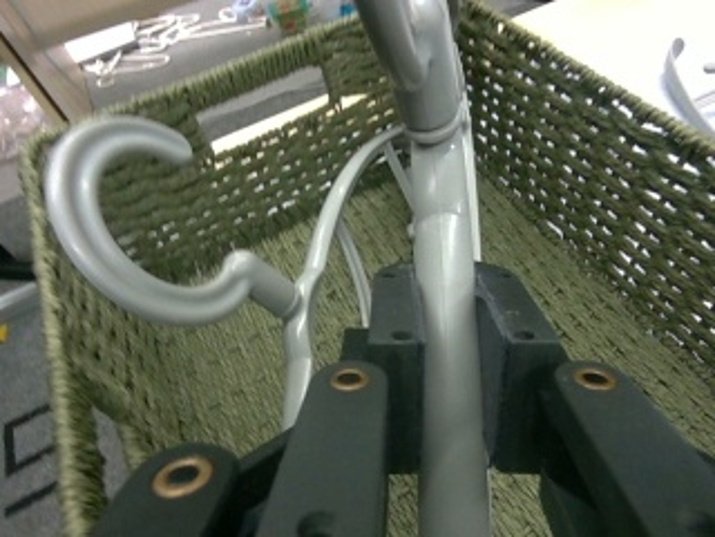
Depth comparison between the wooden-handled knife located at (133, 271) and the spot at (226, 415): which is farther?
I can't see the wooden-handled knife here.
I'm wondering how far the curled hook located at (81, 222) is from the spot at (110, 312).
0.148 meters
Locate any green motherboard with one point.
This photo doesn't show any green motherboard.
